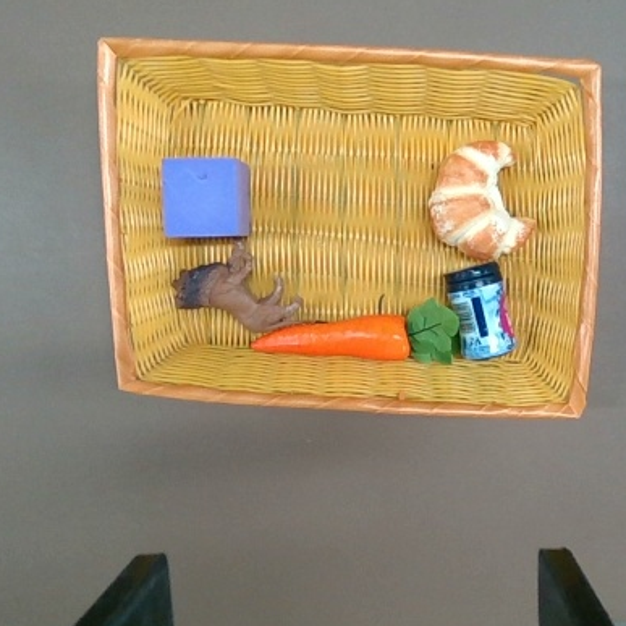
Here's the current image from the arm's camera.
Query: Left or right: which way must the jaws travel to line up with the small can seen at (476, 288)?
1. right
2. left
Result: 1
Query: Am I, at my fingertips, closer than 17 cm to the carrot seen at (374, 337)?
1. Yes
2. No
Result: 2
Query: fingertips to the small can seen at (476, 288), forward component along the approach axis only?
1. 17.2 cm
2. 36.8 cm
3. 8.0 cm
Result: 2
